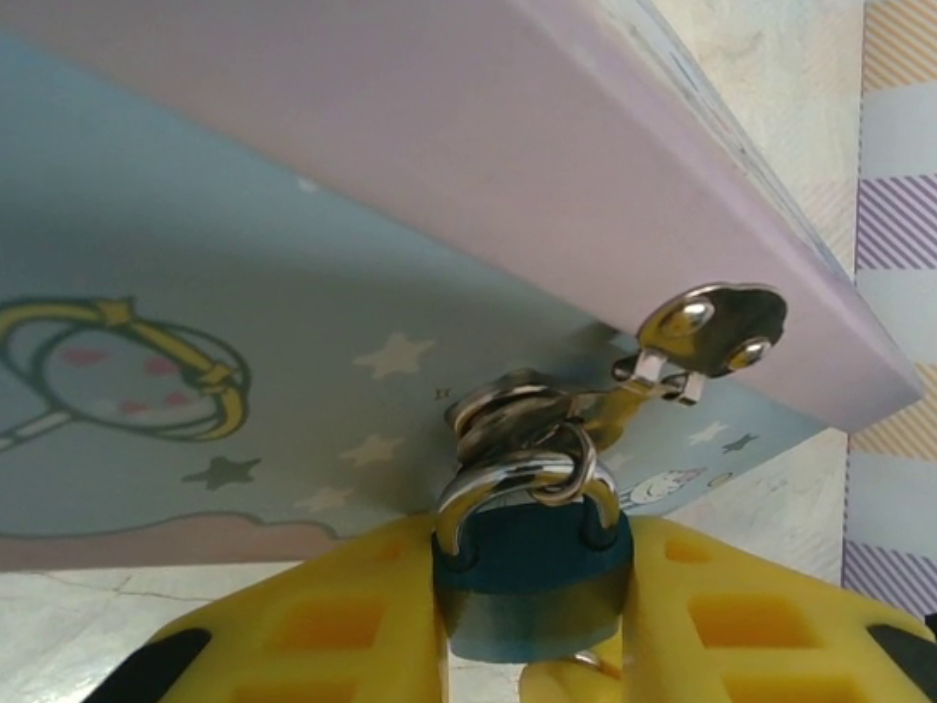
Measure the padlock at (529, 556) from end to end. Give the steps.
Actual size ≈ 2.3 cm
Edge pixels: (434, 556), (631, 556)
Apparent size = 631 − 434 = 197 px
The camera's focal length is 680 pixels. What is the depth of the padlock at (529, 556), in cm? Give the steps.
Distance from the camera = focal length × actual size / apparent size = 680 × 2.3 / 197 = 7.9 cm
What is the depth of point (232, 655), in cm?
5.9
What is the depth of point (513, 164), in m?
0.048
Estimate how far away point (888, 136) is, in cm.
64.7
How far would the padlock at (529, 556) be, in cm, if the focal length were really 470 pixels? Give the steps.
Distance from the camera = focal length × actual size / apparent size = 470 × 2.3 / 197 = 5.5 cm
